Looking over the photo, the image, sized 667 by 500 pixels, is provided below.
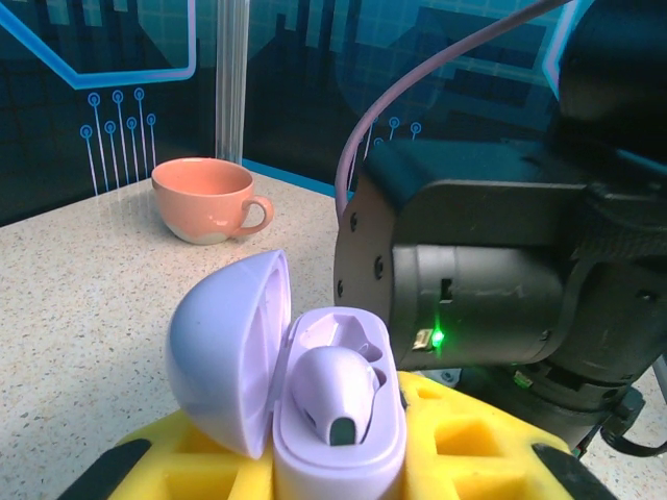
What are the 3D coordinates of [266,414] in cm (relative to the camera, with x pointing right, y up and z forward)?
(-1.1, -2.6, 6.4)

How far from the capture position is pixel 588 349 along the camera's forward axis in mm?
137

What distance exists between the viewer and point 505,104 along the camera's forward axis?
58.0 centimetres

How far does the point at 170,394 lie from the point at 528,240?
0.939 feet

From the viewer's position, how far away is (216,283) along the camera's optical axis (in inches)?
2.66

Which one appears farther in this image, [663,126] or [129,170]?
[129,170]

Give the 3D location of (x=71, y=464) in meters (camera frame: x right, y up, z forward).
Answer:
(-0.164, -0.134, 0.251)

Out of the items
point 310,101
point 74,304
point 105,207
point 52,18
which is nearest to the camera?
point 74,304

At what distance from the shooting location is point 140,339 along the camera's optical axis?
0.349 meters

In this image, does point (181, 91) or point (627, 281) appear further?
point (181, 91)

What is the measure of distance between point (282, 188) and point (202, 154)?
189mm

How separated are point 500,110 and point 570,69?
503 millimetres

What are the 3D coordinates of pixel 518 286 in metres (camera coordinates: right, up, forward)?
(0.050, -0.010, 0.109)

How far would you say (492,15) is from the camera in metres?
0.544

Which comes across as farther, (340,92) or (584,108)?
(340,92)

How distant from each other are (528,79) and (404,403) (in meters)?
0.609

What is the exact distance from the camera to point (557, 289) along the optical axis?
11.3 cm

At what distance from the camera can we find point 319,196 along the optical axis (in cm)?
67.4

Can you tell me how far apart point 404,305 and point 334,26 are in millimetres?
647

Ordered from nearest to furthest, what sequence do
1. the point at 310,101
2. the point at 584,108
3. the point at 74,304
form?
the point at 584,108
the point at 74,304
the point at 310,101

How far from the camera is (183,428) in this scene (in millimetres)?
68

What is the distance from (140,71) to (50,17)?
0.131m

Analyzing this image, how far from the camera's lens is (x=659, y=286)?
11.9cm
